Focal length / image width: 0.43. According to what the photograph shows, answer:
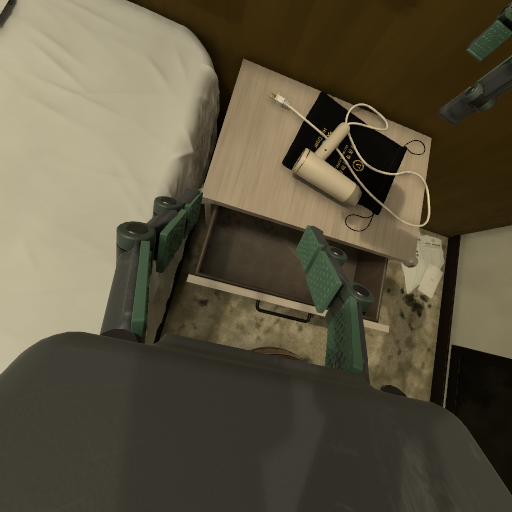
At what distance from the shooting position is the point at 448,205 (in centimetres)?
102.7

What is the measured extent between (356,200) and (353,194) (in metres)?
0.020

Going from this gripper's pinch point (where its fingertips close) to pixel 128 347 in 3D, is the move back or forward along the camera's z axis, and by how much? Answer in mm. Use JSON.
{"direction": "back", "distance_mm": 127}

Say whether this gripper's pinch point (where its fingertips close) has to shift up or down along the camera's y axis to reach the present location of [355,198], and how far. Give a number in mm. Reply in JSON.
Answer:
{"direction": "up", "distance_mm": 125}

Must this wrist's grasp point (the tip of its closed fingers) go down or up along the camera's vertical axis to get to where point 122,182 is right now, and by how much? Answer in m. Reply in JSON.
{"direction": "up", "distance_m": 0.141}

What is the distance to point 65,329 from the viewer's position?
0.448 m

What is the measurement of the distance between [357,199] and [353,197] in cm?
1.5

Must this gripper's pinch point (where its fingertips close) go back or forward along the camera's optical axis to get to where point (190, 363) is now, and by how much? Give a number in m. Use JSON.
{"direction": "back", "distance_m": 0.126}

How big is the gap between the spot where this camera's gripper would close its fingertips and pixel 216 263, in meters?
0.575

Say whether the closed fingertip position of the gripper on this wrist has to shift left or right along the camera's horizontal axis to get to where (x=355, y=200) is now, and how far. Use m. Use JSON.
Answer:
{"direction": "right", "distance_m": 0.251}

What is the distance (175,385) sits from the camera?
3.9 cm

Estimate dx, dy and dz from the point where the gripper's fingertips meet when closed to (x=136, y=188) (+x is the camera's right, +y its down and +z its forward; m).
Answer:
(-0.256, -0.129, 0.332)

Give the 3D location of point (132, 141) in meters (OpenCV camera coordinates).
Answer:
(-0.275, -0.255, 0.515)

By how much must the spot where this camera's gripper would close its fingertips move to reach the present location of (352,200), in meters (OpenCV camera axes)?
(0.243, -0.121, 0.406)

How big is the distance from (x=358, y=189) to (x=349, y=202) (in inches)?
1.42

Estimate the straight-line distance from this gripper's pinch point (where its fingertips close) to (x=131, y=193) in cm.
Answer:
44.0

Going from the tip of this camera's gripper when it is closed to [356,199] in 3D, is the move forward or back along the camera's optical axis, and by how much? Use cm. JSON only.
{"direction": "forward", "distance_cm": 40.6}

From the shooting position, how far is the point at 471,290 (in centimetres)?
114.0

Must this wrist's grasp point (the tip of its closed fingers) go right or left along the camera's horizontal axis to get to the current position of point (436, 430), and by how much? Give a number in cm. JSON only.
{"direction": "right", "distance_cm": 4.0}

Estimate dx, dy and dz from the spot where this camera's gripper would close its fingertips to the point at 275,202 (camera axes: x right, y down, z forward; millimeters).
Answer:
(52, -117, 411)
